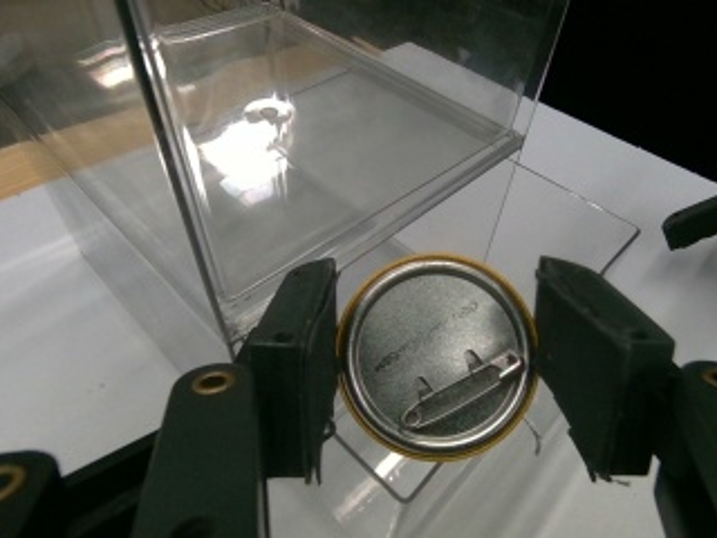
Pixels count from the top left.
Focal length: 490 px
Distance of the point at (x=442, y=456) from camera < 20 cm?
yes

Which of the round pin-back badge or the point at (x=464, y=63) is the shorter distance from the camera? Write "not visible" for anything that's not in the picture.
the round pin-back badge

